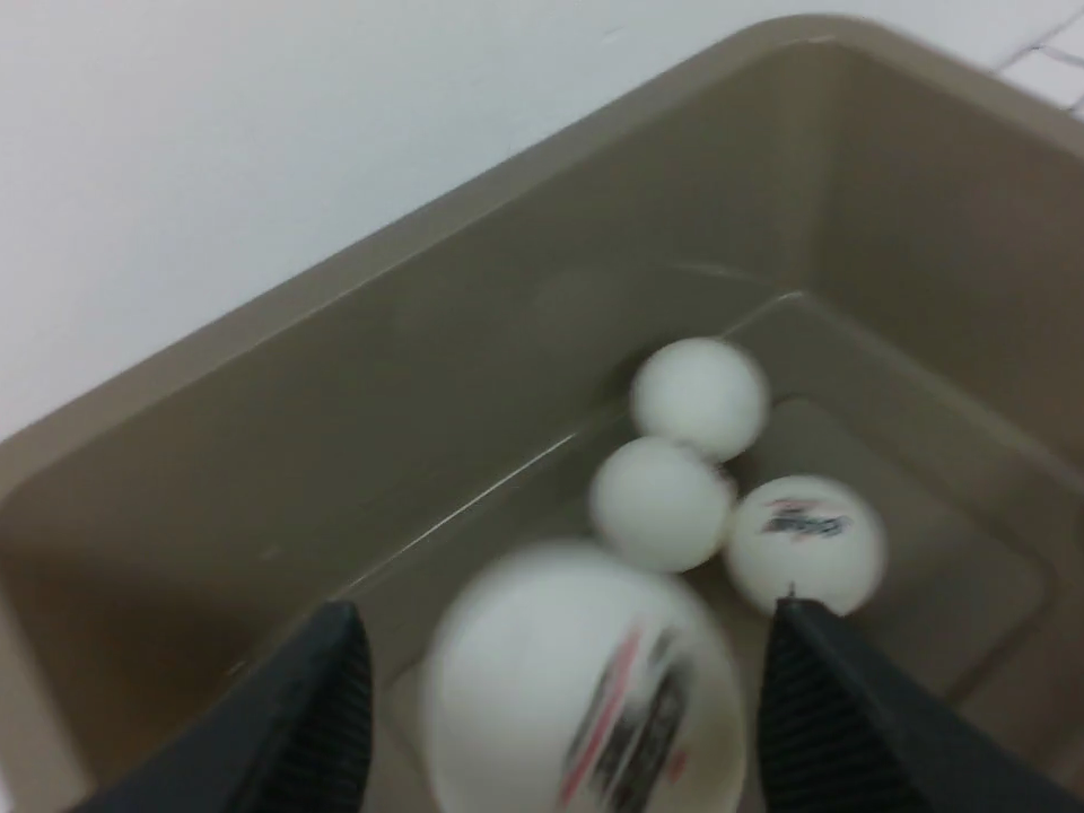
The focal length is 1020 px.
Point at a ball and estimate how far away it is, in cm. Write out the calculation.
Pixel: (700, 385)
Opposite edges: (639, 370), (766, 418)
Apparent size = √((766 − 639)² + (418 − 370)²) = 136 px
Real size ≈ 4.4 cm
Depth = focal length × real size ÷ apparent size = 1020 × 4.4 ÷ 136 = 33.0 cm
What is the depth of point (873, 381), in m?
0.35
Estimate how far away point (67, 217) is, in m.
0.19
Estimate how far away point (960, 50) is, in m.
0.39
